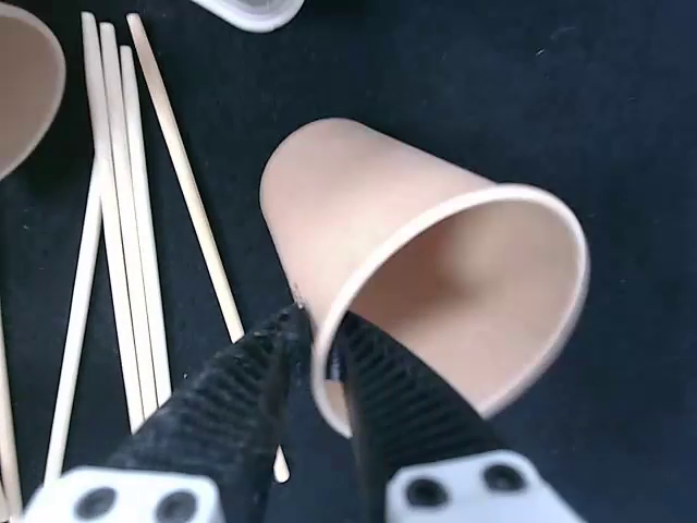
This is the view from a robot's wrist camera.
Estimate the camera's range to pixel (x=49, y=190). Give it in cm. Approximately 18.8 cm.
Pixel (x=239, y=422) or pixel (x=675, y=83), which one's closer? Pixel (x=239, y=422).
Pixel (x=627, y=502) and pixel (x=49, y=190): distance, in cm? Approximately 29.5 cm.
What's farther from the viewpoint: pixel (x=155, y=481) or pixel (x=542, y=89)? Pixel (x=542, y=89).
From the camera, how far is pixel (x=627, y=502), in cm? Approximately 24.2 cm.
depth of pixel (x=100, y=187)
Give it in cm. Approximately 18.7 cm.
